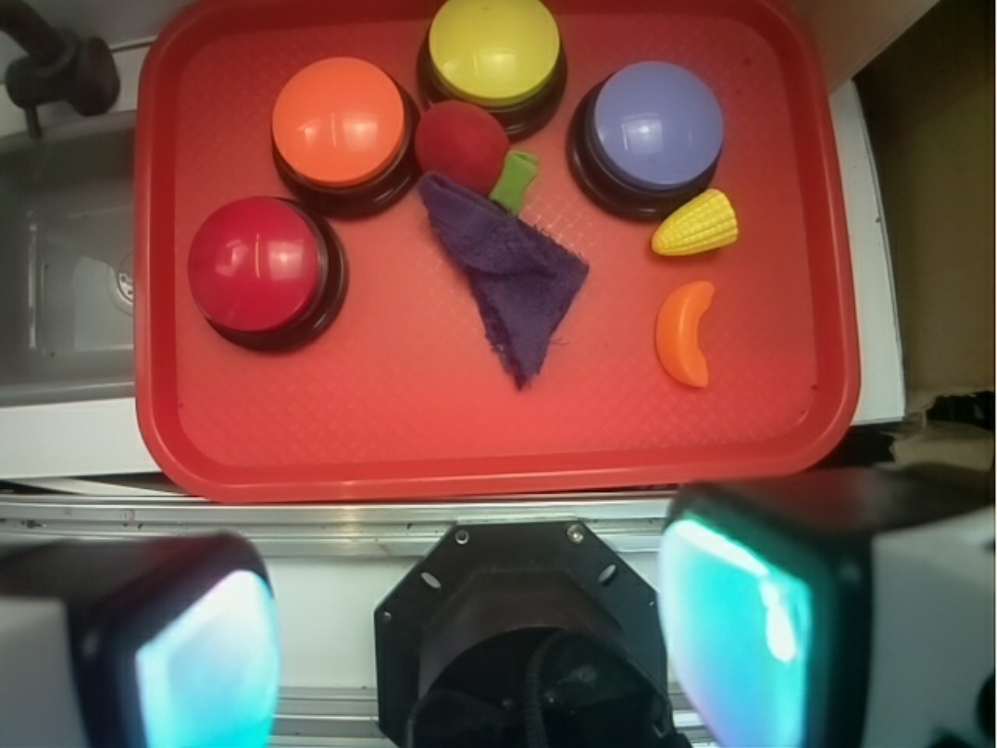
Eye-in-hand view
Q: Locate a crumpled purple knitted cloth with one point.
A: <508, 278>
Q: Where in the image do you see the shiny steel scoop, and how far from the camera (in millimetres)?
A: Not in the image.
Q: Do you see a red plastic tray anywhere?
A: Yes.
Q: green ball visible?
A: No.
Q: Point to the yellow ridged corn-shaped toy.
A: <694, 225>
